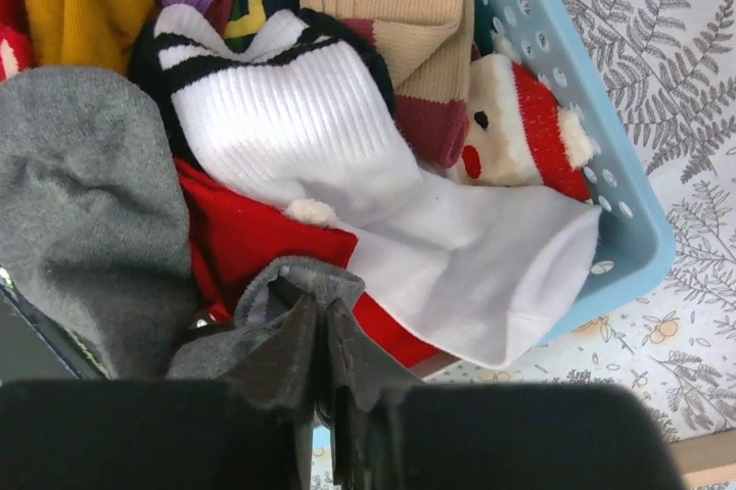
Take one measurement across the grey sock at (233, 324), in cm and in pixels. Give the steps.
Real size ~ 6.7 cm
Edges: (174, 355), (342, 269)
Apparent size = sqrt((342 - 174)**2 + (355 - 269)**2) = 189 px
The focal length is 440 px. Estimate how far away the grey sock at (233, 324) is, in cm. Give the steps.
Depth = focal length * real size / apparent size = 440 * 6.7 / 189 = 15.6 cm
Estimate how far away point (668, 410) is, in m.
0.27
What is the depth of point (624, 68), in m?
0.22
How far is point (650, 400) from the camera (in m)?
0.27
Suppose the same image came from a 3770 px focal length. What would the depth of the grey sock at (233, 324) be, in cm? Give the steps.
Depth = focal length * real size / apparent size = 3770 * 6.7 / 189 = 133.6 cm
